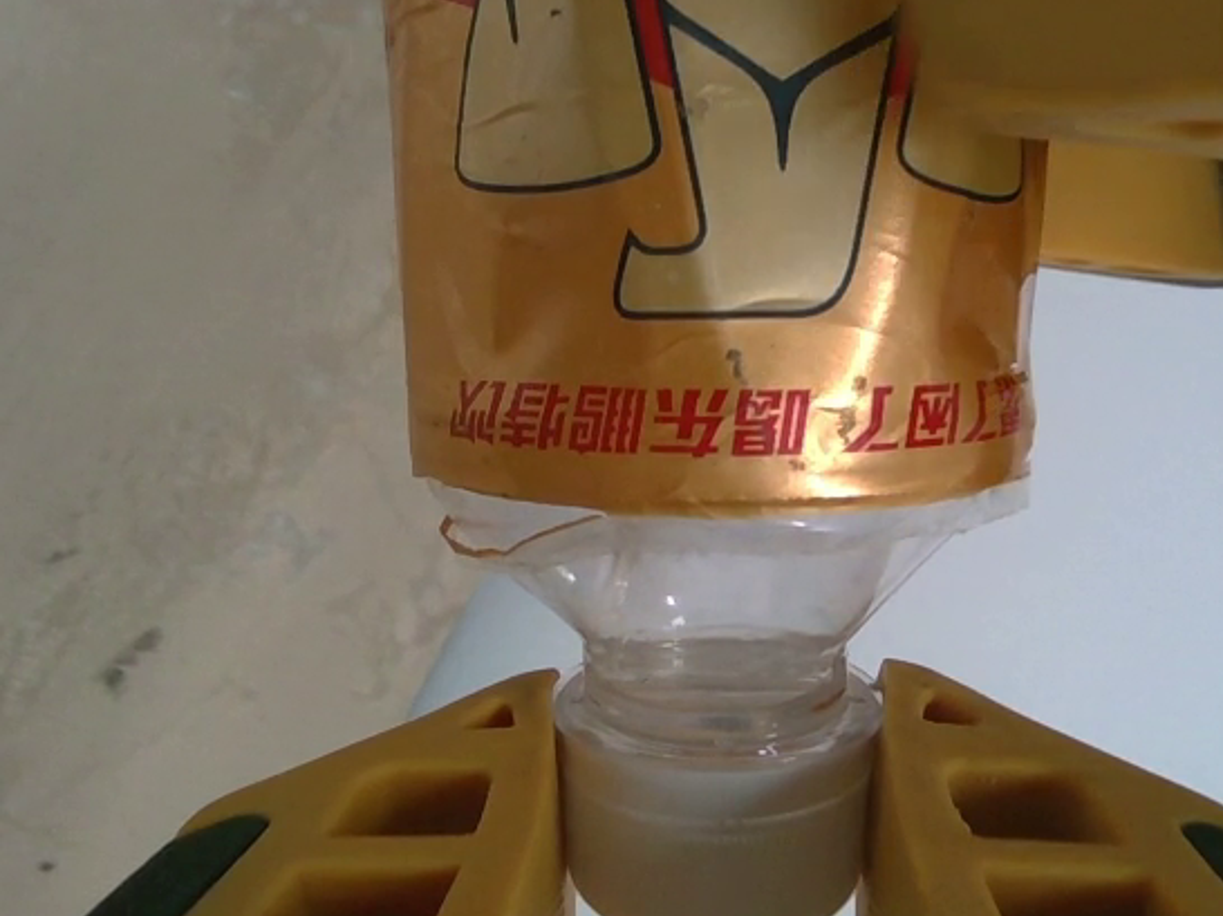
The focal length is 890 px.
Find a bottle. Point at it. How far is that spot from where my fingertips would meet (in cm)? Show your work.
Where the fingertips would meet: pixel (718, 711), depth ≈ 9.4 cm
Bottle: pixel (720, 254), depth ≈ 5.8 cm
Forward = object depth - fingertip depth = 5.8 - 9.4 = -3.6 cm
Right of the fingertips ≈ 0.0 cm
Down from the fingertips ≈ -4.3 cm
Straight-line distance = sqrt(forward^2 + right^2 + down^2) = sqrt((-3.6)^2 + 0.0^2 + (-4.3)^2) = 5.6 cm
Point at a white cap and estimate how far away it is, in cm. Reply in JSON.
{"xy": [688, 845], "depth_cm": 6.9}
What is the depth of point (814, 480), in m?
0.06
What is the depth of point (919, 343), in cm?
6.3
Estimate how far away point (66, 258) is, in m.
0.28
